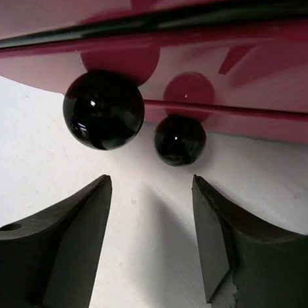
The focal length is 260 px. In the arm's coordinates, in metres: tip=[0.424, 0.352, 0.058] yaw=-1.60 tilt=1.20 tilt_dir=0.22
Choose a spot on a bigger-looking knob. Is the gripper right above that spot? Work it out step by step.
Bigger-looking knob: pixel (103, 110)
Spot straight below the gripper: (183, 188)
Gap right in the picture ≈ 0.024 m (as if seen from straight overhead; perspective puts the point's pixel left of the landing spot)
Gap up in the picture ≈ 0.017 m
Picture right, in the arm's axes = (cos(yaw), sin(yaw)) = (cos(-1.60), sin(-1.60)) = (-0.029, -1.000)
Picture up, in the arm's axes = (-sin(yaw), cos(yaw)) = (1.000, -0.029)
Move = gap right × picture right + gap up × picture up = 0.024 × (-0.029, -1.000) + 0.017 × (1.000, -0.029) = (0.016, -0.024) m
Target = tip + move = (0.424, 0.352) + (0.016, -0.024) = (0.440, 0.328) m
Length of the move = √(0.016² + (-0.024)²) = 0.029 m
Lined up (within 0.02 m)? 0.029 ≥ 0.02, so no
